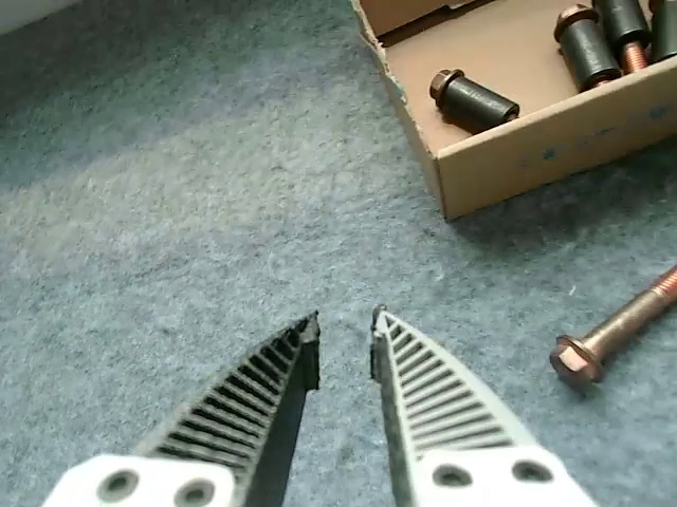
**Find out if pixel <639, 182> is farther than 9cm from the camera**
Yes.

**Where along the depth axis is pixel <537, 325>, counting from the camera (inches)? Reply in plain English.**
Pixel <537, 325> is at a depth of 7.7in.

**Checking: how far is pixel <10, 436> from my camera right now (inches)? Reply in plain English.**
Pixel <10, 436> lies at roughly 9.8in from the camera.

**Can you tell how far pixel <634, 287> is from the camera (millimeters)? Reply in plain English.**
The camera sees pixel <634, 287> at a depth of 192mm.

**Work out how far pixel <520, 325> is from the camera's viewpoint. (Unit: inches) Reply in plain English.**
Measured from the camera, pixel <520, 325> is 7.8in away.

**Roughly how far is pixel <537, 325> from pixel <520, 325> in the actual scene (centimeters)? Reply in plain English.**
The straight-line distance between pixel <537, 325> and pixel <520, 325> is 0.6cm.

